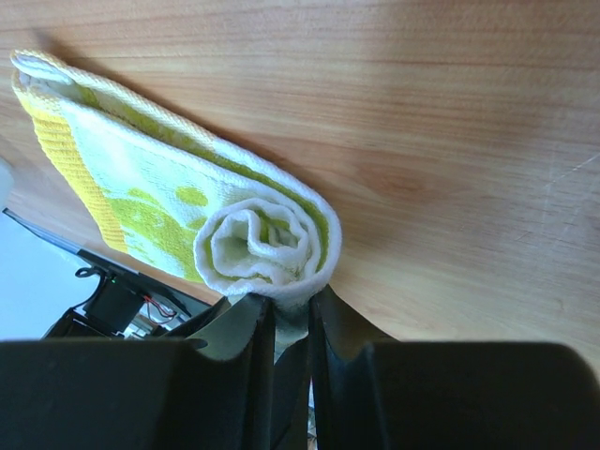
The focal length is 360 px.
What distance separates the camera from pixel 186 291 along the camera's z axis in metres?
0.411

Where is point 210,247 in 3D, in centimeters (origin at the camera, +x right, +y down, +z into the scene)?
(-3.2, 0.9, 13.5)

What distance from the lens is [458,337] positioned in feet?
0.524

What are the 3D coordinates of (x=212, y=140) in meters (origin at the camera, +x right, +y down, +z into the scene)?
(-0.027, -0.027, 0.116)

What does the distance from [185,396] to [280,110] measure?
79 mm

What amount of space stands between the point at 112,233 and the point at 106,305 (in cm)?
31.4

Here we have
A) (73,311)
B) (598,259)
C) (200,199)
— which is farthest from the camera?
(73,311)

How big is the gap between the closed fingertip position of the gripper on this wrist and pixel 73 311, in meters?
0.425

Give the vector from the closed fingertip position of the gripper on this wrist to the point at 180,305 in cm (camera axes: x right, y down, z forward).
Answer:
(-14.8, 8.5, 31.8)

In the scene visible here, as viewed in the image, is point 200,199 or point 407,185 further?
point 200,199

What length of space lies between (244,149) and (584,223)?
93 mm

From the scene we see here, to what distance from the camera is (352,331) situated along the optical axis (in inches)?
3.18

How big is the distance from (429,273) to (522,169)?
0.194 feet

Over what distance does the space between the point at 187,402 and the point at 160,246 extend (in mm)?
181

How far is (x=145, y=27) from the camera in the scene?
0.309 ft

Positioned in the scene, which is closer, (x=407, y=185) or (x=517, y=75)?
(x=517, y=75)

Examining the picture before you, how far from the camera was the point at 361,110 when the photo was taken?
8.3 centimetres

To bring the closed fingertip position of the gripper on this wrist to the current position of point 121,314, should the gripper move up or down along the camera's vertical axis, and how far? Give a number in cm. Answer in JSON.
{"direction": "down", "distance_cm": 10.2}

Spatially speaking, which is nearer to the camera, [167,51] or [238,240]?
[167,51]

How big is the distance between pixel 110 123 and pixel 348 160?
8.9 centimetres

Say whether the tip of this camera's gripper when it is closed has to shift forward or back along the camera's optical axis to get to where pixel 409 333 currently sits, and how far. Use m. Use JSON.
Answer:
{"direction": "forward", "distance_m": 0.035}

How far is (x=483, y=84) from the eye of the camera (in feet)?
0.213

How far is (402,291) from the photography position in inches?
5.84

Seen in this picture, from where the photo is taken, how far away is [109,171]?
0.160m

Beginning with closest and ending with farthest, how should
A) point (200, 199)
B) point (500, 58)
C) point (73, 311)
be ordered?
point (500, 58)
point (200, 199)
point (73, 311)

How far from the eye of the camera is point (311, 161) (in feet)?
0.353

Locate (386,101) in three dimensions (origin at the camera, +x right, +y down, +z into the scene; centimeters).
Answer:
(2.0, -2.6, 7.8)
